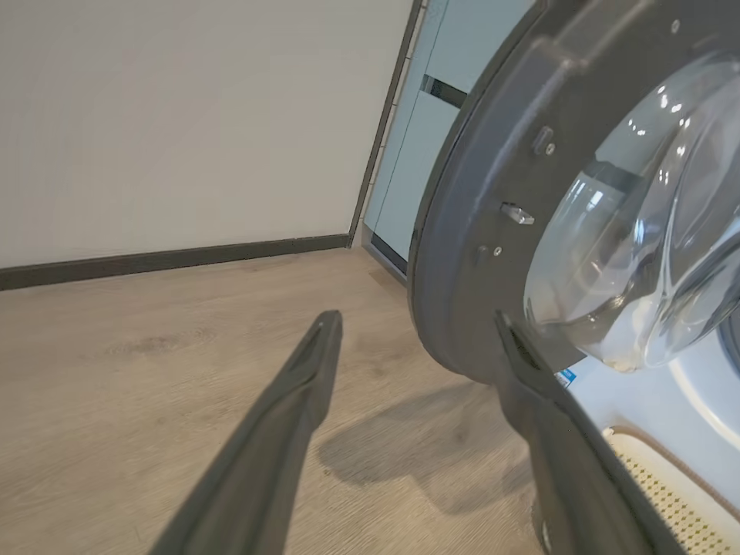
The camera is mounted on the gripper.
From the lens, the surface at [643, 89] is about 22 cm away.
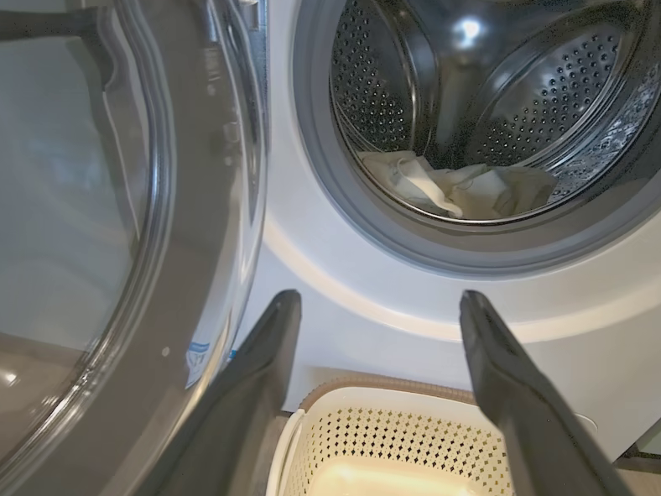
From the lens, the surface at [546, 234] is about 38 cm away.
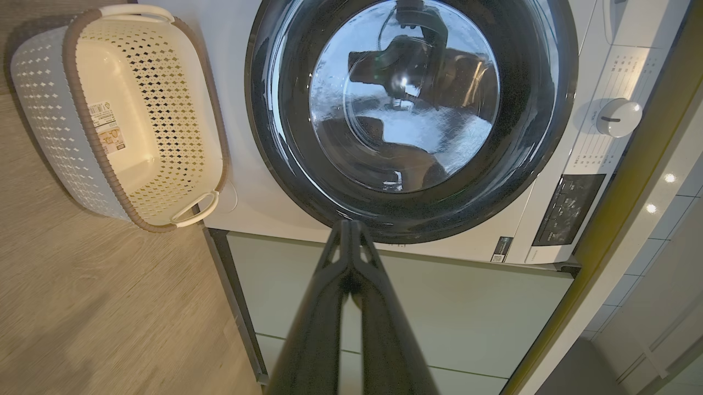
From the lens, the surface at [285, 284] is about 71 cm away.
